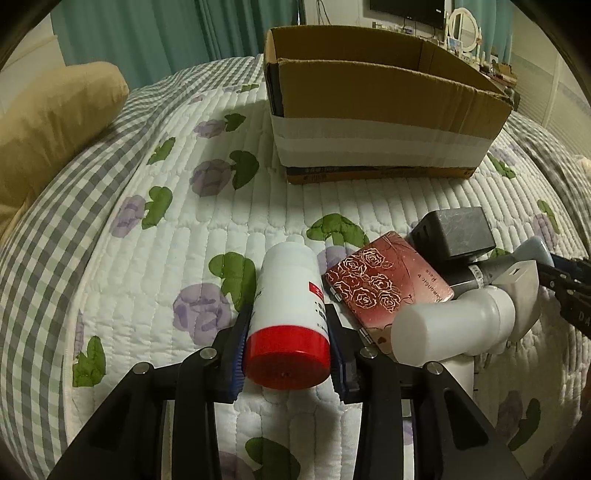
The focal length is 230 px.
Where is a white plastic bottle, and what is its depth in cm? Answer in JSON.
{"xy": [288, 347], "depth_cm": 7.3}
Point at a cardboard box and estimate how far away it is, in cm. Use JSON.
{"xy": [355, 95], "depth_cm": 11.0}
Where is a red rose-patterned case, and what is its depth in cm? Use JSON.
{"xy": [384, 276], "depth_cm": 14.0}
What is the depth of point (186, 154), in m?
0.208
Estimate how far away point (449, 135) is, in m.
0.129
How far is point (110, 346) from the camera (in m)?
0.108
